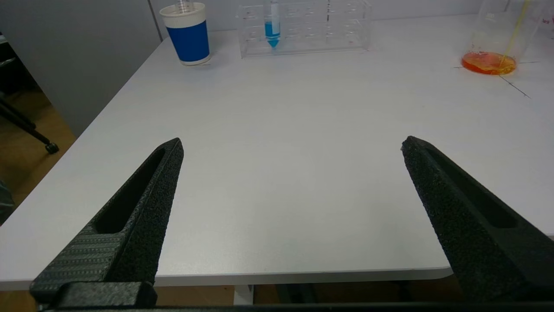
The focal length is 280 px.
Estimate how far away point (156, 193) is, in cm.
9.1
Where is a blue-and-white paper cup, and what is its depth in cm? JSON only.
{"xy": [185, 24], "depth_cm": 46.3}
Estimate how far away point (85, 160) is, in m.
0.34
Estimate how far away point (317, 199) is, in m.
0.26
